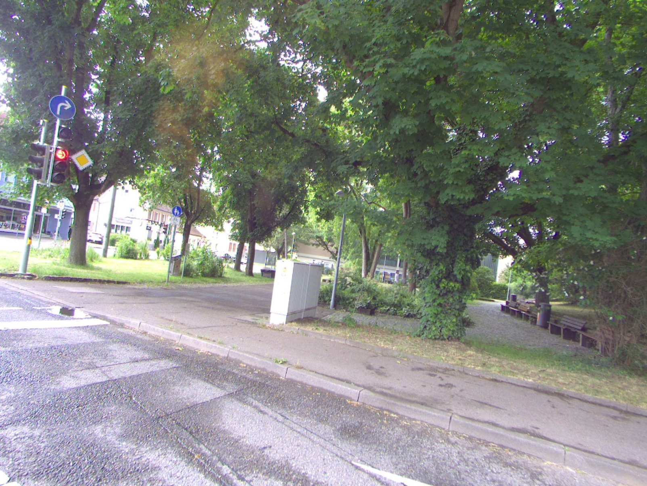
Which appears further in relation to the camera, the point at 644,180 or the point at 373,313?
the point at 373,313

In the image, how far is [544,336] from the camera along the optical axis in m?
14.6

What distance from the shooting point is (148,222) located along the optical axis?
191 feet

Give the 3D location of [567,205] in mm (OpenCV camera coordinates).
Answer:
(3818, -558, 6379)

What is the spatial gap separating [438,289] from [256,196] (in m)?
17.7

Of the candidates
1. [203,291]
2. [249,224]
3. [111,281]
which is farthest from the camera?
[249,224]

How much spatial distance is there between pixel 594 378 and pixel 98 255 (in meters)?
23.4

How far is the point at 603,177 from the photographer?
22.9 feet

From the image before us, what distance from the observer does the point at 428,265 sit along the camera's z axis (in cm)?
894

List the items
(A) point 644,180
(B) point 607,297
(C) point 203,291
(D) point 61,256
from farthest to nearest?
(D) point 61,256 > (C) point 203,291 > (B) point 607,297 > (A) point 644,180

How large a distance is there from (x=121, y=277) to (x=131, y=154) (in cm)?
425

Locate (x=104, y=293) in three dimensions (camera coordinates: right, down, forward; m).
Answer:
(-5.68, 1.24, 10.14)

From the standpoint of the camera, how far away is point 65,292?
9.18 m

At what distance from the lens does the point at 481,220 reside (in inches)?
335

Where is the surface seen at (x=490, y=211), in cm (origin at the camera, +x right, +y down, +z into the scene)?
(339, -62, 824)

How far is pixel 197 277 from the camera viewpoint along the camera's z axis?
773 inches

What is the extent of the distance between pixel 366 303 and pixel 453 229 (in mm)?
6621

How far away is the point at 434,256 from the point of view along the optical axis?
870 cm

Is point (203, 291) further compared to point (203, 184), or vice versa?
point (203, 184)

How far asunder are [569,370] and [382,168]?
16.8 feet

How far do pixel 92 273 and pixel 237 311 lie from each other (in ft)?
22.9

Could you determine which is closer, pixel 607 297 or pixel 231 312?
pixel 607 297

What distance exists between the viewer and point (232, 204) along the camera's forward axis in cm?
2286
